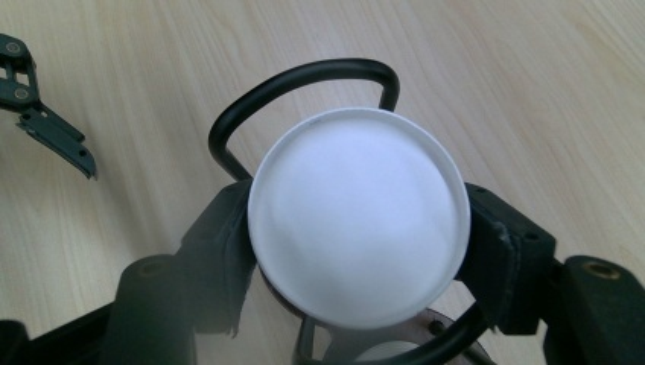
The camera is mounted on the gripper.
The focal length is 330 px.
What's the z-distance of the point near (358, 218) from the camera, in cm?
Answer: Depth: 7.6cm.
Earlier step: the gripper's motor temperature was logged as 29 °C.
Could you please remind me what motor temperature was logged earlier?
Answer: The logged motor temperature was 29 °C.
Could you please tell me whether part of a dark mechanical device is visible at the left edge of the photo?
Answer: Yes, it is.
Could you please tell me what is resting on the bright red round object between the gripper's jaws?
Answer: The round object is white, with nothing on it.
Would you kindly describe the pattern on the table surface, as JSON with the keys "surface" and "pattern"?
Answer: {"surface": "table", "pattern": "light wood grain"}
